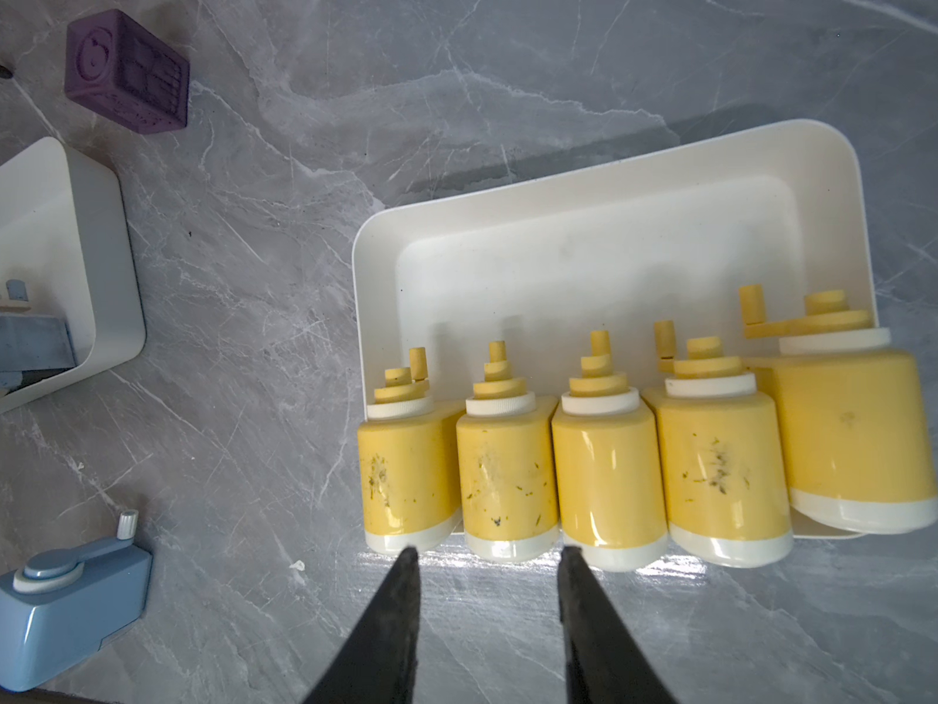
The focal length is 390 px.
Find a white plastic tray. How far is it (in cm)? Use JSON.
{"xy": [621, 245], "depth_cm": 24.7}
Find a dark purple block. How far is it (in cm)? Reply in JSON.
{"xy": [125, 74], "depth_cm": 30.4}
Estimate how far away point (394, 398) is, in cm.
20.3
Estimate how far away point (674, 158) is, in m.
0.209
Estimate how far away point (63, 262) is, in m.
0.386
